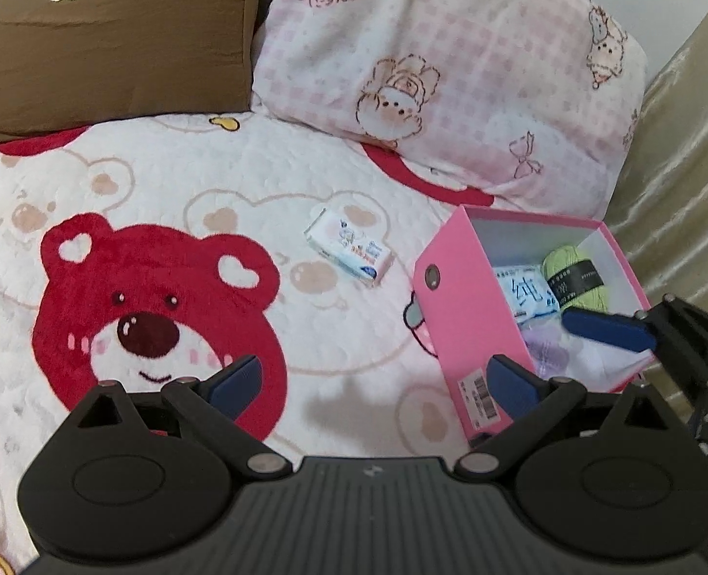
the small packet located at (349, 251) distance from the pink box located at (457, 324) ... 12.4 centimetres.
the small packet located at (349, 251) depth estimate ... 35.3 centimetres.
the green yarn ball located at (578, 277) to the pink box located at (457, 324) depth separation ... 8.3 centimetres.
